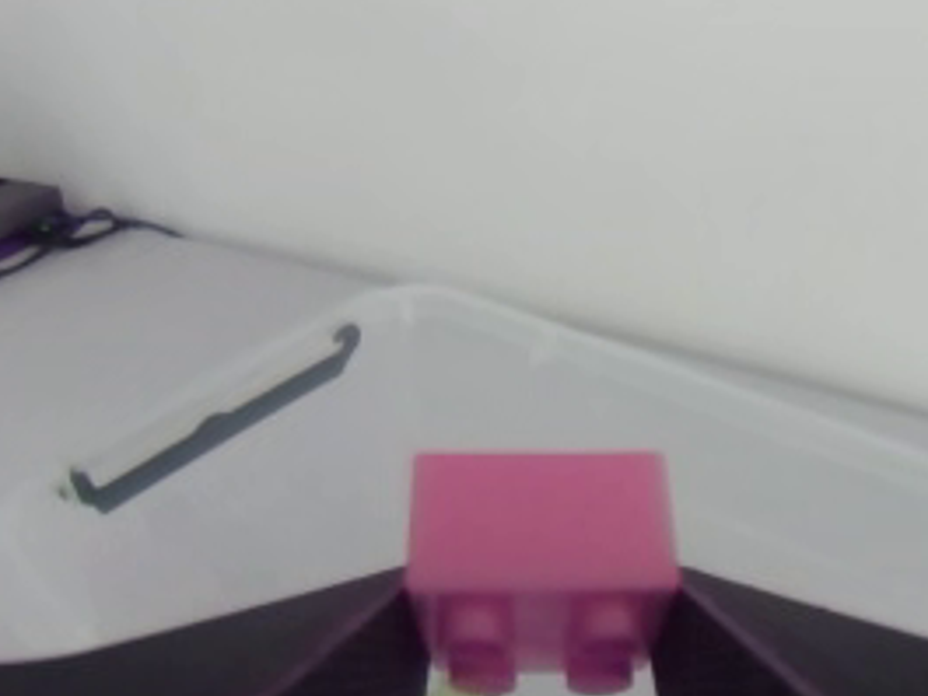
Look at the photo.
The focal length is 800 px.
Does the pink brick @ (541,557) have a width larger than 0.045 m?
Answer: no
